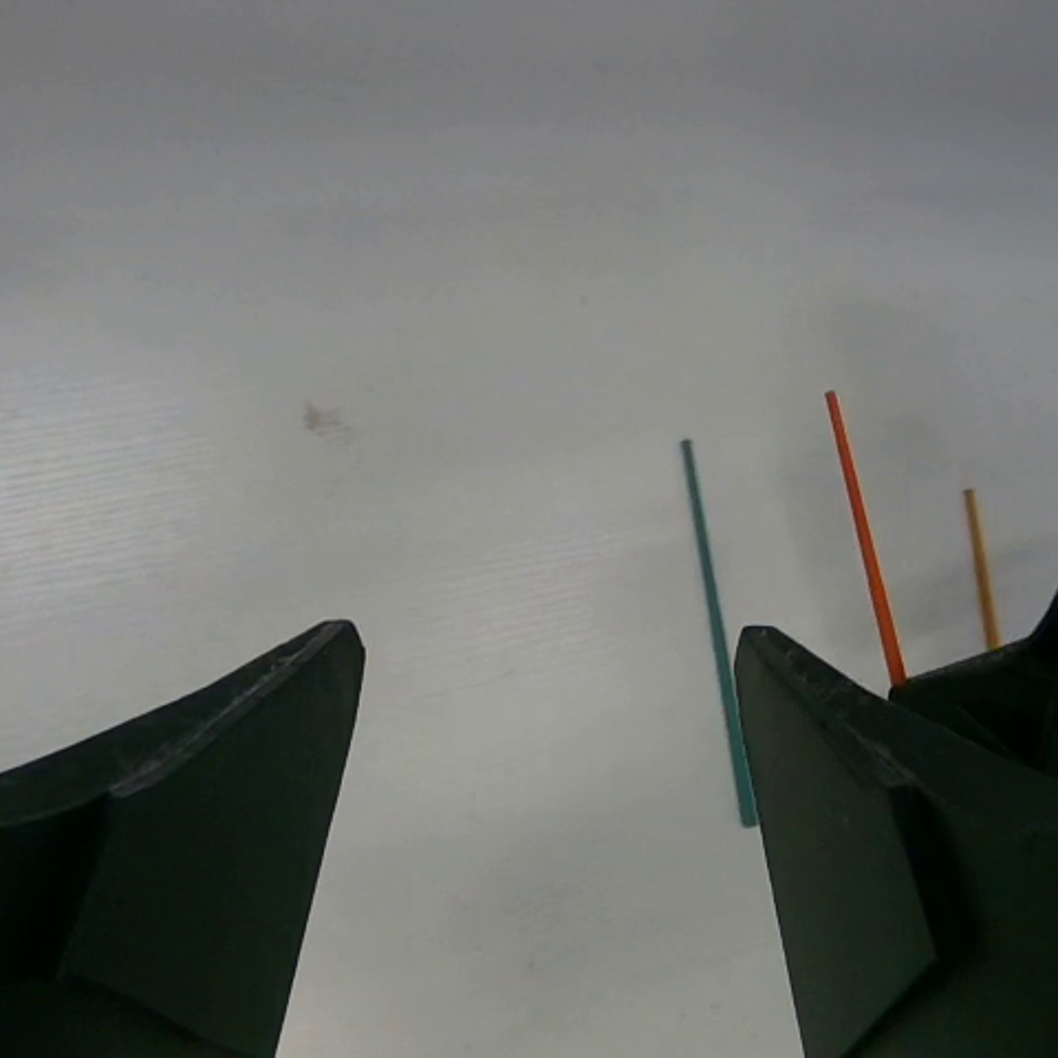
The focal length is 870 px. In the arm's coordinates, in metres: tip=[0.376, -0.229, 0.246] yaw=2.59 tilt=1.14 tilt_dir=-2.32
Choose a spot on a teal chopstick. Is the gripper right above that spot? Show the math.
Teal chopstick: at (688, 452)
Where the gripper would land: (350, 690)
Offset right in the image ≈ 0.155 m
Offset up in the image ≈ 0.119 m
Image right, in the arm's axes = (cos(yaw), sin(yaw)) = (cos(2.59), sin(2.59)) = (-0.852, 0.524)
Image up, in the arm's axes = (-sin(yaw), cos(yaw)) = (-0.524, -0.852)
Move = offset right · image right + offset up · image up = 0.155 · (-0.852, 0.524) + 0.119 · (-0.524, -0.852) = (-0.194, -0.020) m
Goal = tip + move = (0.376, -0.229) + (-0.194, -0.020) = (0.182, -0.249) m
Distance to move = √((-0.194)² + (-0.020)²) = 0.195 m
Lined up (within 0.02 m)? 0.195 ≥ 0.02, so no
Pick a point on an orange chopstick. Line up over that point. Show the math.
Orange chopstick: at (836, 408)
Where the gripper would land: (350, 690)
Offset right in the image ≈ 0.243 m
Offset up in the image ≈ 0.154 m
Image right, in the arm's axes = (cos(yaw), sin(yaw)) = (cos(2.59), sin(2.59)) = (-0.852, 0.524)
Image up, in the arm's axes = (-sin(yaw), cos(yaw)) = (-0.524, -0.852)
Move = offset right · image right + offset up · image up = 0.243 · (-0.852, 0.524) + 0.154 · (-0.524, -0.852) = (-0.288, -0.004) m
Goal = tip + move = (0.376, -0.229) + (-0.288, -0.004) = (0.088, -0.233) m
Distance to move = √((-0.288)² + (-0.004)²) = 0.288 m
Already lined up (within 0.02 m)? 0.288 ≥ 0.02, so no
